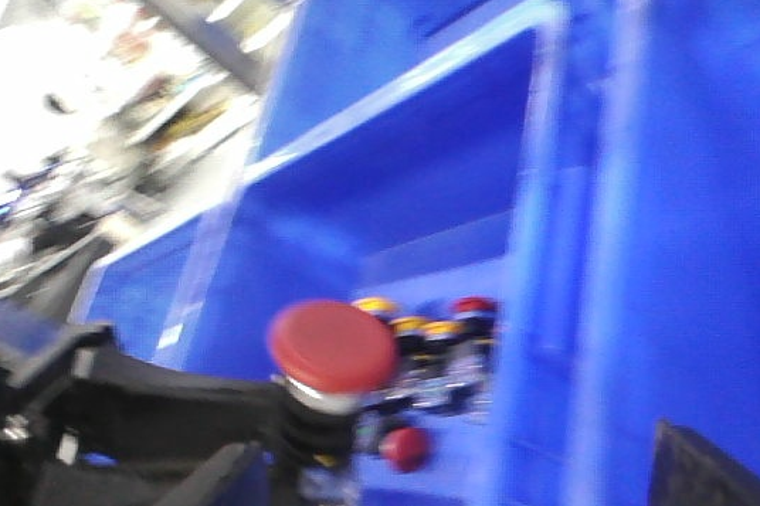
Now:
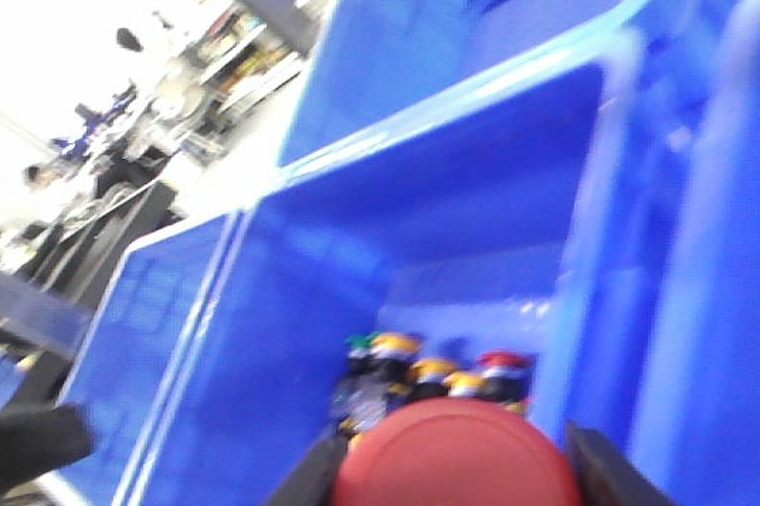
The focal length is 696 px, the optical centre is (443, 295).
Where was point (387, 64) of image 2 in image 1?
[345, 78]
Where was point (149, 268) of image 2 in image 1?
[119, 284]
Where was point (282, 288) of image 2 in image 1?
[265, 272]
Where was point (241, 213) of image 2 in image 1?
[219, 207]
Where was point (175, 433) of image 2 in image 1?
hidden
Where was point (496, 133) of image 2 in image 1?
[455, 102]
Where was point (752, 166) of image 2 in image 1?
[651, 79]
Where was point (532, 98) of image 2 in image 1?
[484, 66]
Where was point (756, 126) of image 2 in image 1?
[651, 52]
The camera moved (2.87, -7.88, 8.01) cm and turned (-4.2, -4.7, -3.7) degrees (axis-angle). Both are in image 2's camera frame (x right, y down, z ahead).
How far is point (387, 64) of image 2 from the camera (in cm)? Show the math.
Match in image 1: (345, 78)
Lens distortion: small
With the camera's turn undone = (345, 78) rotated by (4.2, 4.7, 3.7) degrees = (417, 18)
Shift in y = 18 − 64 = -46 px
Pixels from centre = 18 − 295 = -277 px
Depth = (focal length × move down − pixels from centre × move ahead) / shift = (696 × (-7.88) − (-277) × 8.01) / (-46) = (-5484.48 − (-2218.77)) / (-46) = -3265.71 / (-46) = 71.0 cm
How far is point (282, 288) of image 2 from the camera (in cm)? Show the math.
Match in image 1: (265, 272)
Lens distortion: small
With the camera's turn undone = (265, 272) rotated by (4.2, 4.7, 3.7) degrees = (327, 212)
Shift in y = 212 − 288 = -76 px
Pixels from centre = 212 − 295 = -83 px
Depth = (focal length × move down − pixels from centre × move ahead) / shift = (696 × (-7.88) − (-83) × 8.01) / (-76) = (-5484.48 − (-664.83)) / (-76) = -4819.65 / (-76) = 63.4 cm
